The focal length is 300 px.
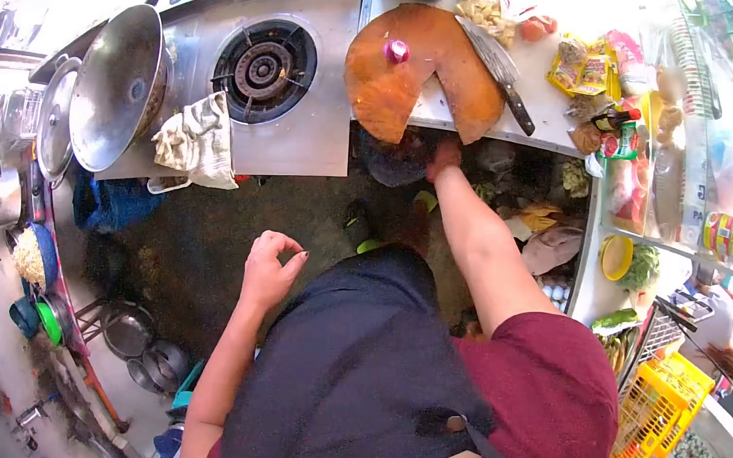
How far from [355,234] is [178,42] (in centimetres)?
107.6

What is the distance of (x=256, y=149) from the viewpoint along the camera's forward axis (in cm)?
61.9

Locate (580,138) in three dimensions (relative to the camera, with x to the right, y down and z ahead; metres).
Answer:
(0.476, -0.206, 0.515)

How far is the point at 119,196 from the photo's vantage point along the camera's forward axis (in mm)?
1327

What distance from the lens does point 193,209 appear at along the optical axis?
1432 millimetres

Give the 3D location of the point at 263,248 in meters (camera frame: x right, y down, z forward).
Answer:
(-0.175, 0.034, 0.483)

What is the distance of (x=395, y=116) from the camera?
54.6 cm

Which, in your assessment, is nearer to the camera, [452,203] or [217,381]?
[217,381]

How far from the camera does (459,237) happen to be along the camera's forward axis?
1.581 ft

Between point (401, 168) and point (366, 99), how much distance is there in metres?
0.636

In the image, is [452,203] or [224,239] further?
[224,239]

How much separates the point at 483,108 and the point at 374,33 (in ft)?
0.881

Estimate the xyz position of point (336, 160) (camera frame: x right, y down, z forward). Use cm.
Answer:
(-6.2, -14.2, 60.6)

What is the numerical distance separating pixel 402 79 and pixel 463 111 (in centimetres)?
13.6

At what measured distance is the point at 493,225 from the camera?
463 millimetres

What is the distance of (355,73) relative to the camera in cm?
52.8

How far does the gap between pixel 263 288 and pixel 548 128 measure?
642 mm

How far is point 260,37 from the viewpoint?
1.830 feet

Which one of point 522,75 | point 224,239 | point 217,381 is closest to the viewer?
point 217,381

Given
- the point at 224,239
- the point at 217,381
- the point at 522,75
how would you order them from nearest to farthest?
the point at 217,381, the point at 522,75, the point at 224,239

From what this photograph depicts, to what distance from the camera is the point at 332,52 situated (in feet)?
1.809

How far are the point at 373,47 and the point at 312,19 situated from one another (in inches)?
7.26
